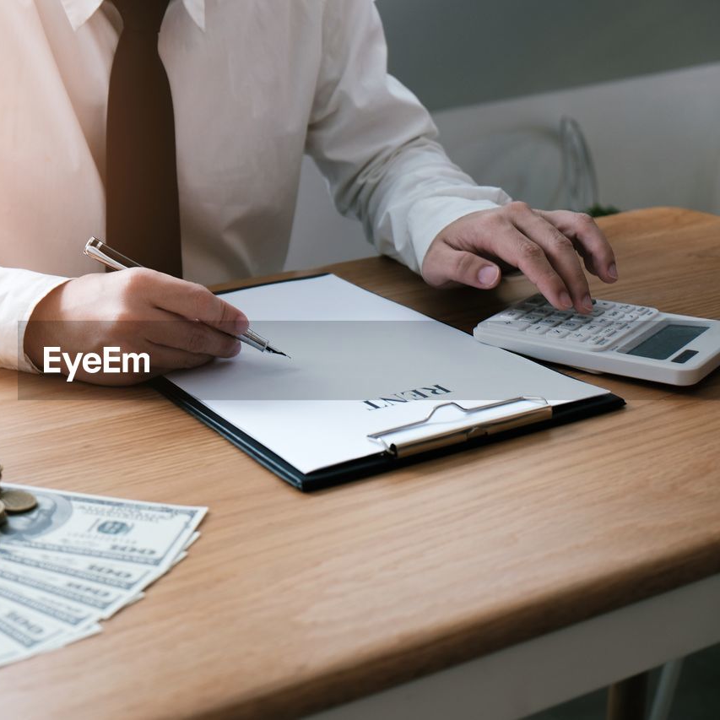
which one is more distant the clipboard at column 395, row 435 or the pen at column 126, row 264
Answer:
the pen
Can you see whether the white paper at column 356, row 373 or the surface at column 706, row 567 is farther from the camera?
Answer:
the white paper at column 356, row 373
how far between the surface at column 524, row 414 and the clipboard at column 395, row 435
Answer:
2.7 inches
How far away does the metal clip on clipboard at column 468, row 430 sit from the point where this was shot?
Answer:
27.1 inches
